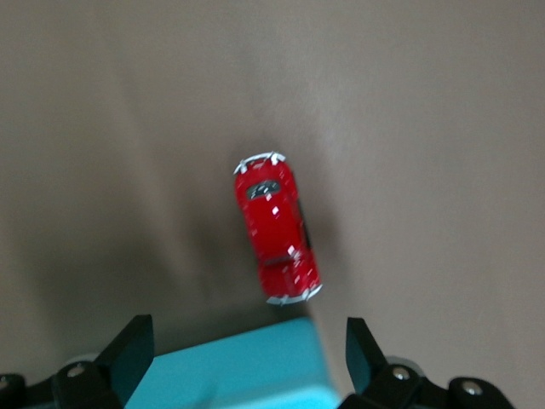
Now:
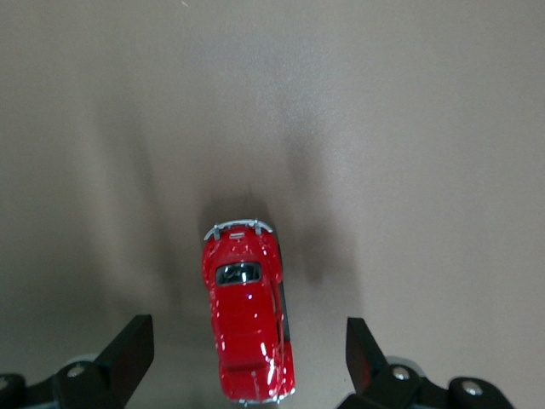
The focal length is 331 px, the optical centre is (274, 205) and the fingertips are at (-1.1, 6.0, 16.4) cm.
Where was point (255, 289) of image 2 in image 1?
[276, 198]
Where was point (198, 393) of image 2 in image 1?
[241, 303]
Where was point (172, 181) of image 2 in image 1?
[204, 133]
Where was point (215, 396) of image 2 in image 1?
[255, 304]
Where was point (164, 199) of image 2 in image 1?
[200, 149]
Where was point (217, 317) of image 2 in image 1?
[250, 225]
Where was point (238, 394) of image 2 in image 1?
[273, 290]
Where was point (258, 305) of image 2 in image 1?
[280, 210]
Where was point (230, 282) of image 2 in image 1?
[257, 196]
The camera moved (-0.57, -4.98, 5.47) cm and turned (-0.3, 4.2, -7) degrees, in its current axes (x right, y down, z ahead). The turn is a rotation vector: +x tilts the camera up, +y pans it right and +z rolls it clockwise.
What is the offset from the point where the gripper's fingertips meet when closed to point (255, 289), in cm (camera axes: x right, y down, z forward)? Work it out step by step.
In image 1: (276, 198)
Lens distortion: small
Without the rotation = (276, 198) rotated by (0.3, -4.2, 7) degrees = (253, 195)
Disparity in y = 195 - 289 = -94 px
Pixels from centre = 195 - 205 = -10 px
Depth = (focal length * move down - pixels from centre * move ahead) / disparity = (331 * (-4.98) - (-10) * 5.47) / (-94) = (-1648.38 - (-54.7)) / (-94) = -1593.68 / (-94) = 17.0 cm
Right of the camera = (x - centre x) * depth / focal length = (255 - 274) * 17.0 / 331 = -1.0 cm
Down from the camera = (y - centre y) * depth / focal length = (289 - 205) * 17.0 / 331 = 4.3 cm
Offset = (right, down, depth) - fingertips = (-1.0, 4.3, 17.0) - (-1.1, 6.0, 16.4) = (0.1, -1.7, 0.6) cm
Would closing now pinch that exact spot? maybe
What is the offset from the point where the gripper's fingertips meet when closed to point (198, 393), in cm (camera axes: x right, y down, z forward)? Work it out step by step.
In image 1: (241, 303)
Lens distortion: small
Without the rotation = (241, 303) rotated by (0.3, -4.2, 7) degrees = (205, 296)
Disparity in y = 296 - 393 = -97 px
Pixels from centre = 296 - 205 = 91 px
Depth = (focal length * move down - pixels from centre * move ahead) / disparity = (331 * (-4.98) - 91 * 5.47) / (-97) = (-1648.38 - 497.77) / (-97) = -2146.15 / (-97) = 22.1 cm
Right of the camera = (x - centre x) * depth / focal length = (198 - 274) * 22.1 / 331 = -5.1 cm
Down from the camera = (y - centre y) * depth / focal length = (393 - 205) * 22.1 / 331 = 12.6 cm
Offset = (right, down, depth) - fingertips = (-5.1, 12.6, 22.1) - (-1.1, 6.0, 16.4) = (-4.0, 6.6, 5.7) cm
Would closing now pinch that exact spot? no
